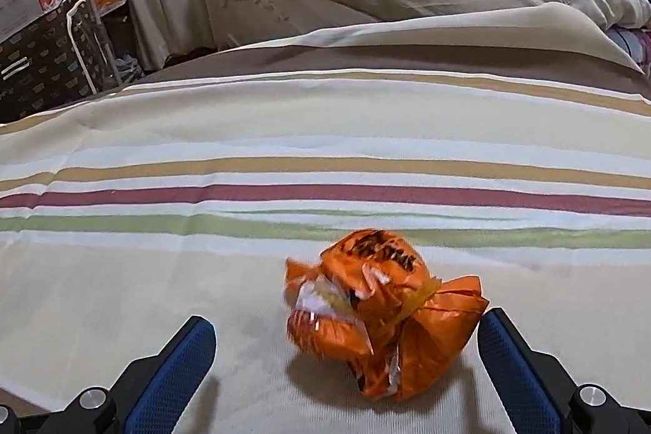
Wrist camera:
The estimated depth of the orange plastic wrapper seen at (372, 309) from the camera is 10.4 centimetres.
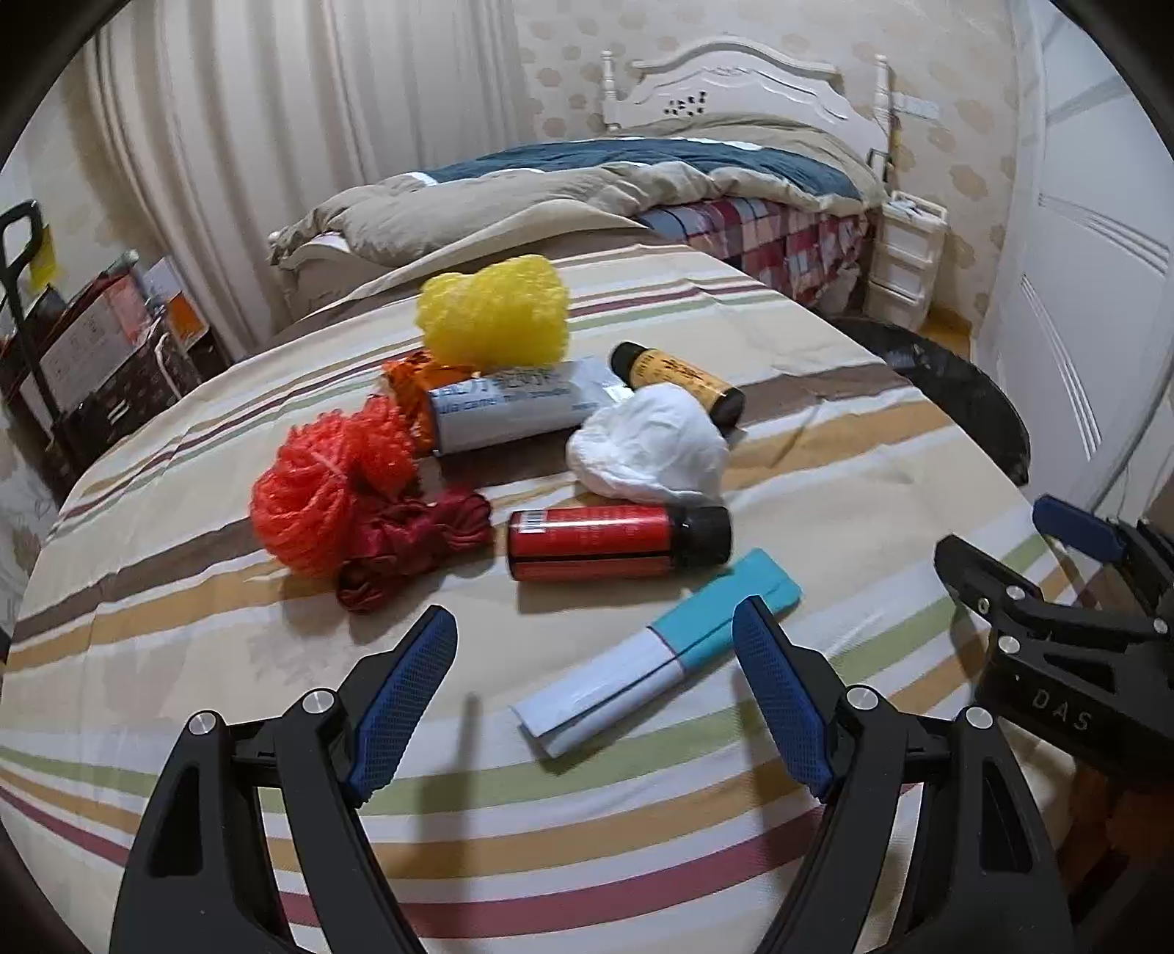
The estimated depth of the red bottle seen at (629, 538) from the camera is 13.6 centimetres.
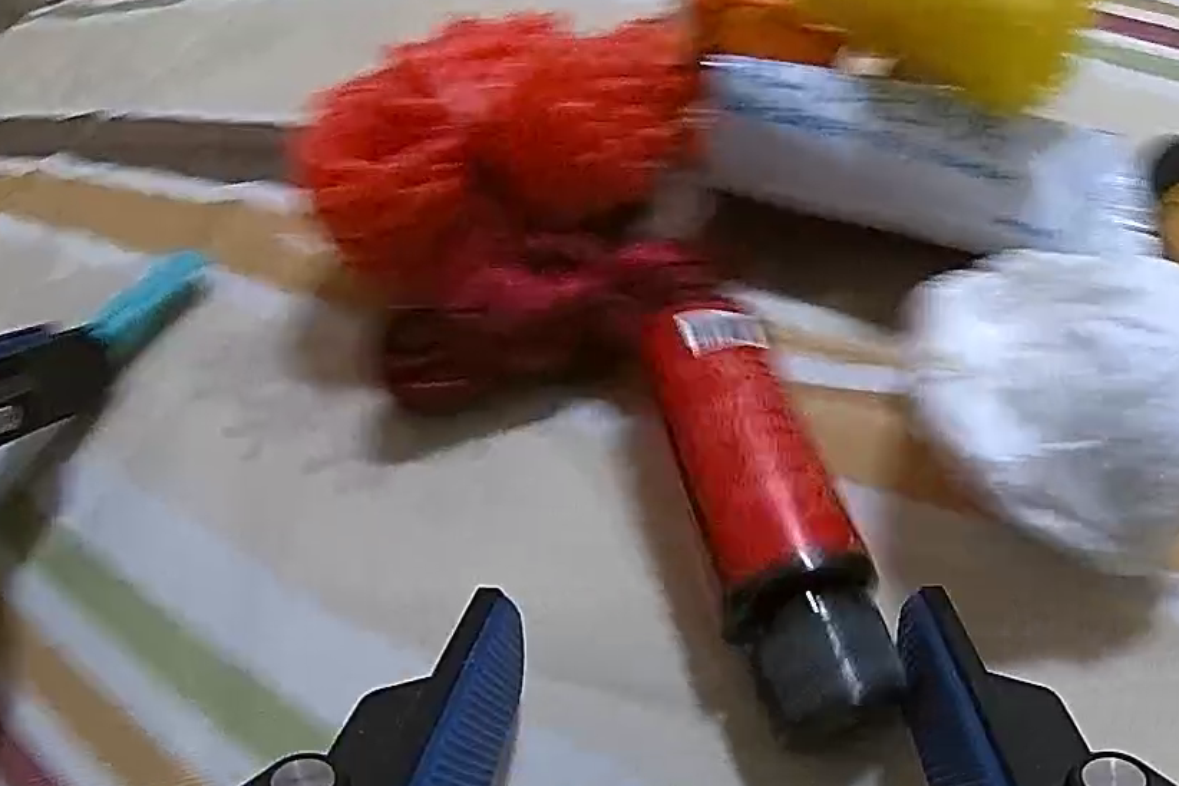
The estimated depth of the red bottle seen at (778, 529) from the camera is 11.8 centimetres.
